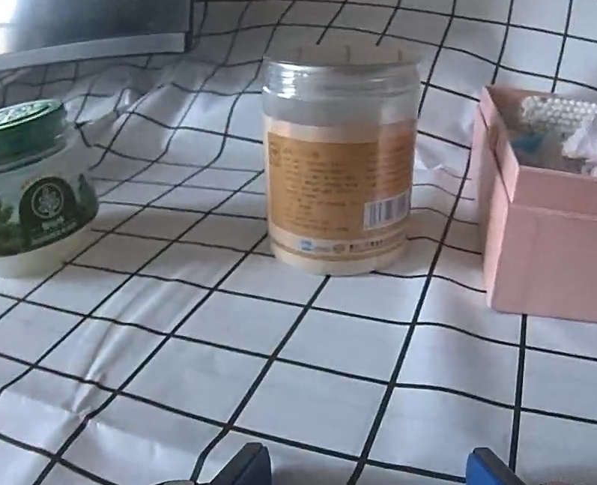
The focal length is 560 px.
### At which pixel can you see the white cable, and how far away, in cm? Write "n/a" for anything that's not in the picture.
n/a

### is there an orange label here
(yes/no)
Yes

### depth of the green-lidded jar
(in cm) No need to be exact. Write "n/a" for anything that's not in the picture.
25 cm

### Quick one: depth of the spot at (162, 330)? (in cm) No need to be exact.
23 cm

